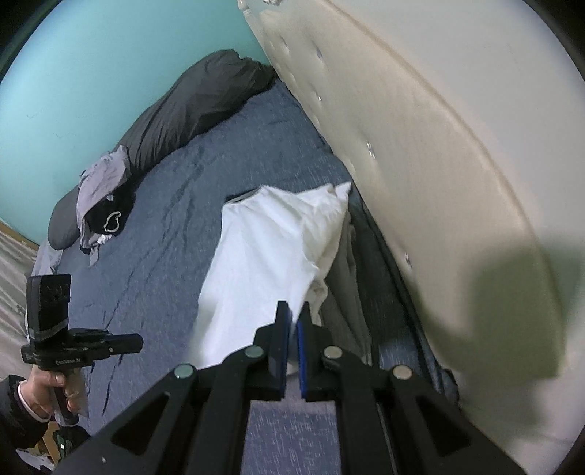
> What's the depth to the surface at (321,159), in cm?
43.6 cm
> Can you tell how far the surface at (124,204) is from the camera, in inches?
31.1 in
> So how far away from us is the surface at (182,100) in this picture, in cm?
69.3 cm
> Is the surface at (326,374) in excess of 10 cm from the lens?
Nope
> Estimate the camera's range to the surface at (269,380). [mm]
66 mm
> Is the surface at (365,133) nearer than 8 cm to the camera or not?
Nope
